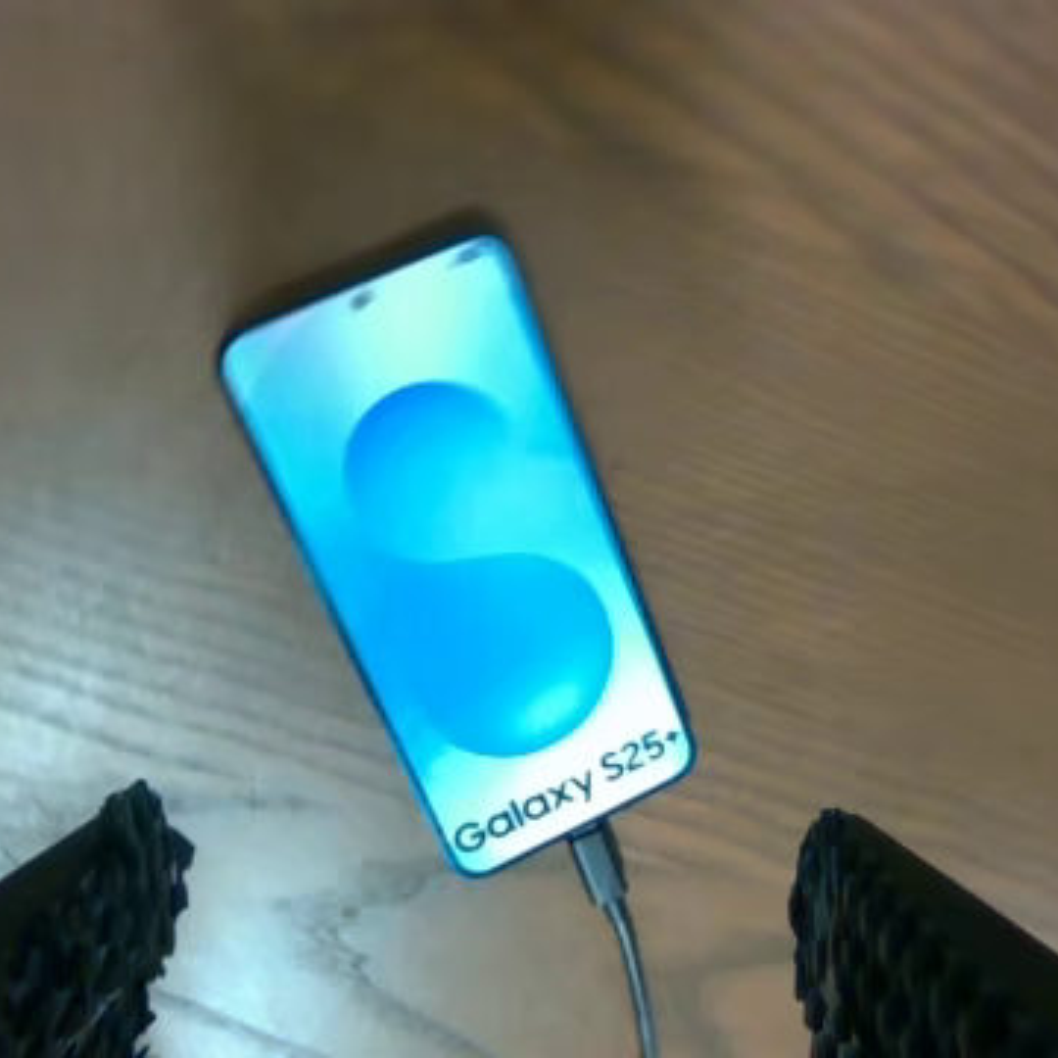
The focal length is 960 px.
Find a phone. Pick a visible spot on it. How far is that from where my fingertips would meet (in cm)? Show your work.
Where the fingertips would meet: pixel (477, 868), depth: about 9.5 cm
Phone: pixel (392, 371), depth: about 22.7 cm
Ahead = object depth - fingertip depth = 22.7 - 9.5 = 13.2 cm
Right of the fingertips: about -2.2 cm
Down from the fingertips: about -7.1 cm
Distance = sqrt(ahead^2 + right^2 + down^2) = sqrt(13.2^2 + (-2.2)^2 + (-7.1)^2) = 15.1 cm
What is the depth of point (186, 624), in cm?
23.4
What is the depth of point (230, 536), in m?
0.23
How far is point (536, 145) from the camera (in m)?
0.23
